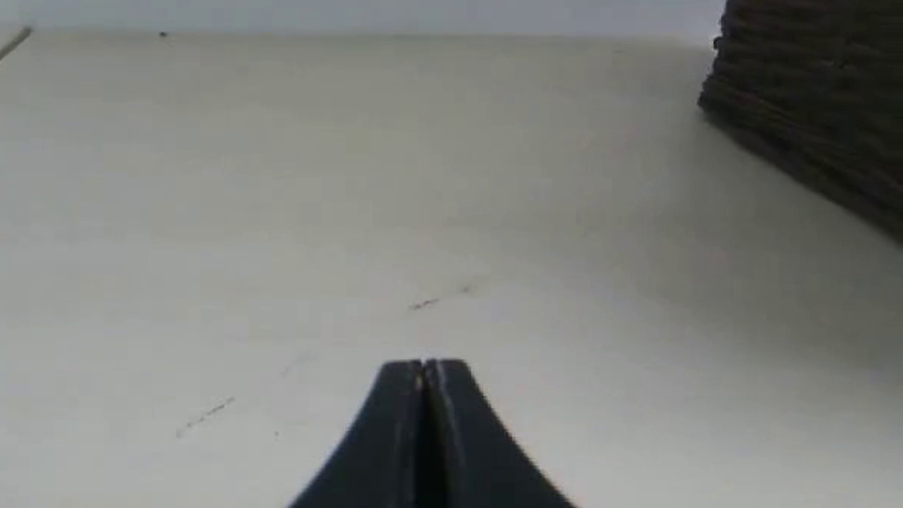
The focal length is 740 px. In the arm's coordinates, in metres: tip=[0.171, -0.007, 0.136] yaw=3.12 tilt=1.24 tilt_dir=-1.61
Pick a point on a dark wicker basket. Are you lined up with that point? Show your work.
Dark wicker basket: pixel (803, 84)
Spot straight below the gripper: below the picture
Error right in the picture ~ 0.238 m
Error up in the picture ~ 0.330 m
Picture right, in the arm's axes = (cos(yaw), sin(yaw)) = (cos(3.12), sin(3.12)) = (-1.000, 0.022)
Picture up, in the arm's axes = (-sin(yaw), cos(yaw)) = (-0.022, -1.000)
Move = error right * picture right + error up * picture up = 0.238 * (-1.000, 0.022) + 0.330 * (-0.022, -1.000) = (-0.245, -0.325) m
New position = tip + move = (0.171, -0.007) + (-0.245, -0.325) = (-0.074, -0.332) m
Length of the move = sqrt((-0.245)**2 + (-0.325)**2) = 0.407 m
Lined up (within 0.02 m)? 0.407 >= 0.02, so no
